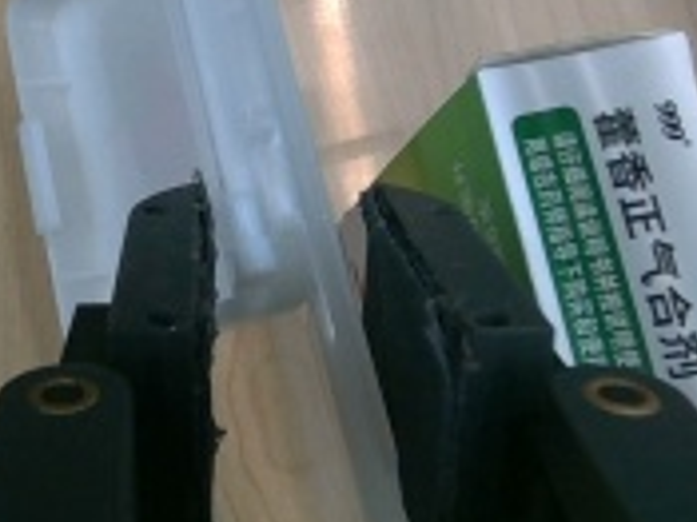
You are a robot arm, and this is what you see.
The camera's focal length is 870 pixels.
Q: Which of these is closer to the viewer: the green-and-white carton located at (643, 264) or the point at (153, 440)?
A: point at (153, 440)
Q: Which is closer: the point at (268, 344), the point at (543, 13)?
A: point at (268, 344)
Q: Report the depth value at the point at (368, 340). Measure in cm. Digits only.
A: 9.7
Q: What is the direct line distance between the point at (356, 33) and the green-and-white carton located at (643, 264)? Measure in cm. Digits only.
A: 12.6
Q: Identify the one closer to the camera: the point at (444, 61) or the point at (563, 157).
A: point at (563, 157)
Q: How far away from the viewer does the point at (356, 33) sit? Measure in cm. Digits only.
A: 21.9
